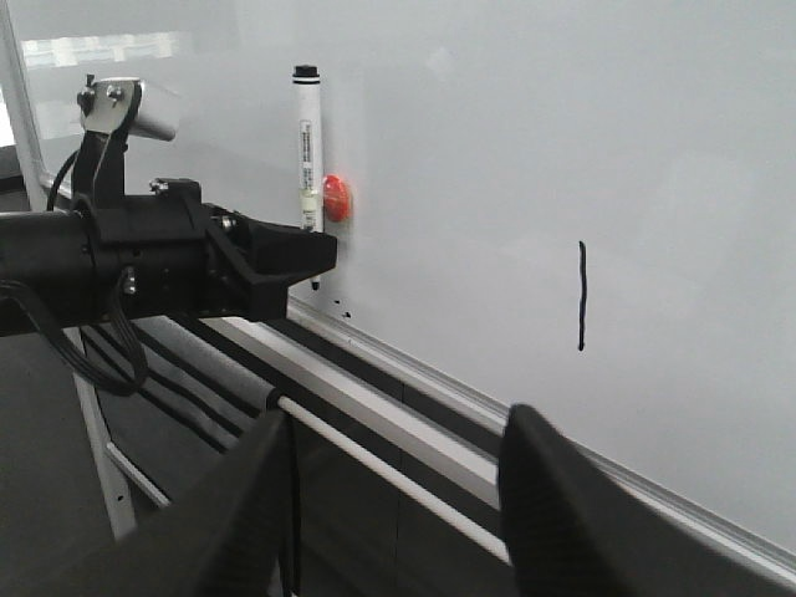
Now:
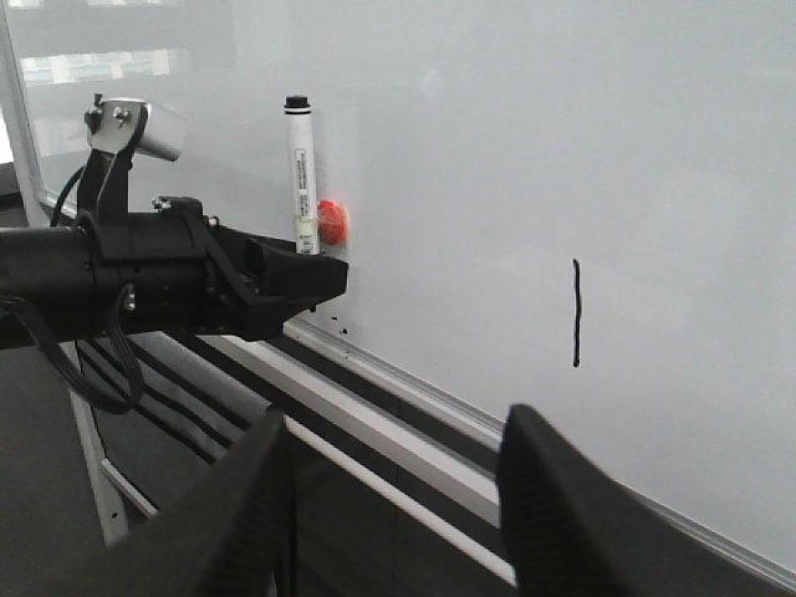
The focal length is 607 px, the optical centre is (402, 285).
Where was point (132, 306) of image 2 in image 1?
[132, 290]
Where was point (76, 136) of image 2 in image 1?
[78, 119]
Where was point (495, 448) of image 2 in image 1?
[498, 432]
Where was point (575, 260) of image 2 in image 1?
[581, 242]
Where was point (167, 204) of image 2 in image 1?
[164, 186]
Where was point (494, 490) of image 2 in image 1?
[494, 474]
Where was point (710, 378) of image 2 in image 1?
[713, 361]
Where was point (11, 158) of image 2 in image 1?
[13, 141]
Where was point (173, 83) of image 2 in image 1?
[175, 65]
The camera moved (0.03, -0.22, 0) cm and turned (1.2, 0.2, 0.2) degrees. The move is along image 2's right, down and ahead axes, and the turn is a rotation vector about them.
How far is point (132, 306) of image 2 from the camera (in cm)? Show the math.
Match in image 1: (132, 290)
Lens distortion: small
Corrected for the turn = (132, 290) rotated by (-1.2, -0.2, -0.2) degrees = (129, 304)
Disparity in x = 129 − 132 = -3 px, too small to triangulate
Depth by eye ≈ 28.9 cm
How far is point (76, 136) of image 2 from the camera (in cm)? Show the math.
Match in image 1: (78, 119)
Lens distortion: small
Corrected for the turn = (78, 119) rotated by (-1.2, -0.2, -0.2) degrees = (76, 133)
Disparity in y = 133 − 136 = -3 px, too small to triangulate
Depth by eye ≈ 61.3 cm
